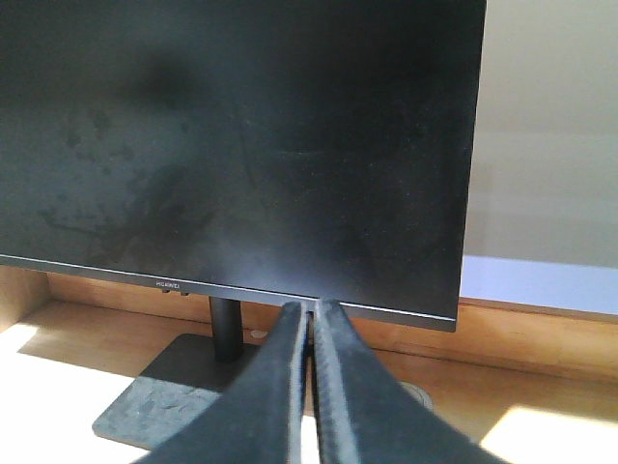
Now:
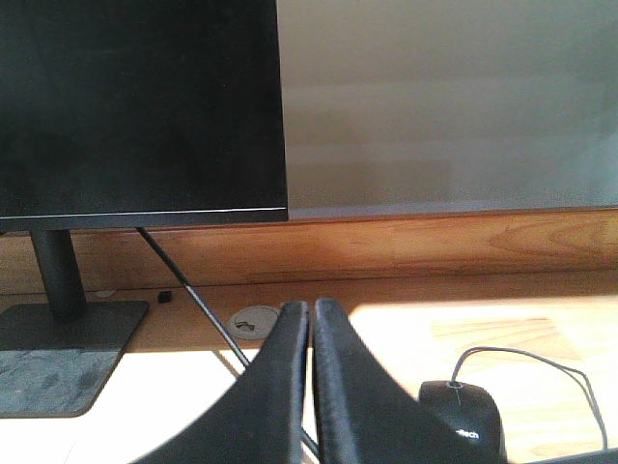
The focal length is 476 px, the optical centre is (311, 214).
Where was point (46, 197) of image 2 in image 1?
[231, 271]
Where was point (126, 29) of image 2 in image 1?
[321, 136]
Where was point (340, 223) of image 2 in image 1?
[501, 310]
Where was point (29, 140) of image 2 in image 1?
[224, 222]
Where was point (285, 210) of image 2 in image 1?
[453, 321]
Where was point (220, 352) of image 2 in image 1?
hidden
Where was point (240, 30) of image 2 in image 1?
[433, 144]
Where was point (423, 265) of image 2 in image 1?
[594, 370]
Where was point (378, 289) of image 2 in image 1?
[536, 389]
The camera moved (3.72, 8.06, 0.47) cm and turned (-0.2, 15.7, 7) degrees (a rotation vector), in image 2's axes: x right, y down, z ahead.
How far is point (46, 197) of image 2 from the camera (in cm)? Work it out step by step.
In image 1: (231, 271)
Lens distortion: small
Without the rotation = (231, 271) rotated by (0.2, -15.7, -7) degrees = (96, 293)
Shift in y = 293 - 197 = 96 px
Pixels from centre = 293 - 214 = 79 px
Depth = (focal length * move down - pixels from centre * move ahead) / shift = (476 * 8.06 - 79 * 0.47) / 96 = (3836.56 - 37.13) / 96 = 3799.43 / 96 = 39.6 cm
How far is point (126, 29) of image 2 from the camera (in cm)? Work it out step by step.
In image 1: (321, 136)
Lens distortion: small
Without the rotation = (321, 136) rotated by (0.2, -15.7, -7) degrees = (178, 139)
Shift in y = 139 - 29 = 110 px
Pixels from centre = 139 - 214 = -75 px
Depth = (focal length * move down - pixels from centre * move ahead) / shift = (476 * 8.06 - (-75) * 0.47) / 110 = (3836.56 - (-35.25)) / 110 = 3871.81 / 110 = 35.2 cm
